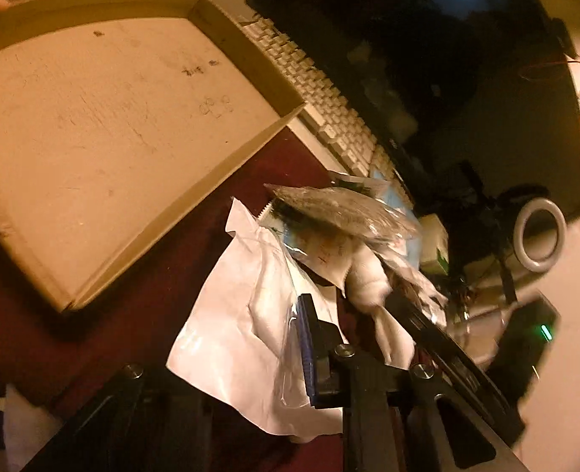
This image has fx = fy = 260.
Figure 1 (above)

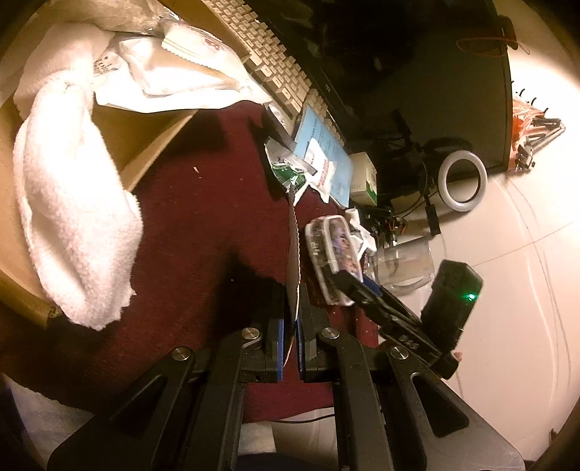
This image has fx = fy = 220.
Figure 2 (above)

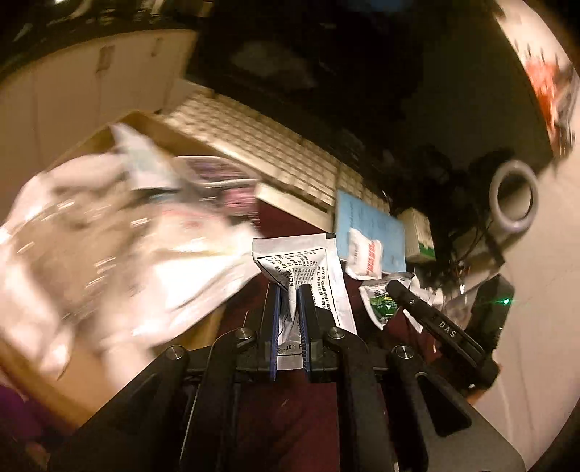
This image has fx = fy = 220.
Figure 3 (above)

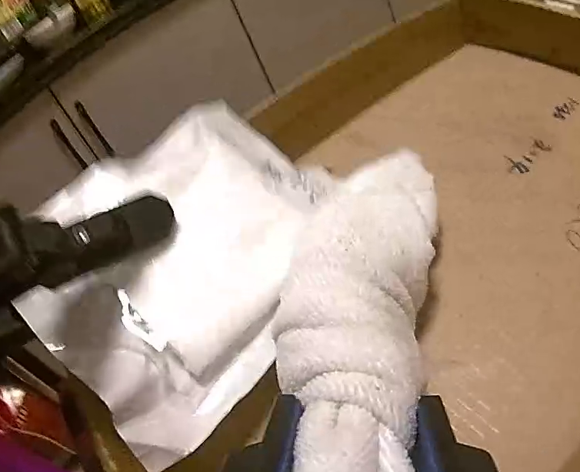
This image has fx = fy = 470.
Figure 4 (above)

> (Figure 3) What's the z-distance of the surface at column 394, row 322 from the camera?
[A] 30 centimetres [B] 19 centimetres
A
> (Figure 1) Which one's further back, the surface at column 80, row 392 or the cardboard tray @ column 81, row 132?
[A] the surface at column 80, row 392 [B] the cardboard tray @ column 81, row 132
B
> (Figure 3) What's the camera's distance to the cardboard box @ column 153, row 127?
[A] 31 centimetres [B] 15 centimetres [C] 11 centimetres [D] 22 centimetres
D
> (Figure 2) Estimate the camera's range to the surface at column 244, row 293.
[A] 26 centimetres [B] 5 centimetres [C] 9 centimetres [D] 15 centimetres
D
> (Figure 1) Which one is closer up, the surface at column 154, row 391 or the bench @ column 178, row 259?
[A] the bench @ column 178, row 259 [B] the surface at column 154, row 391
B
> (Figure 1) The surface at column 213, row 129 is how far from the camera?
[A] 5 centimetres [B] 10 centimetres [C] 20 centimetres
C
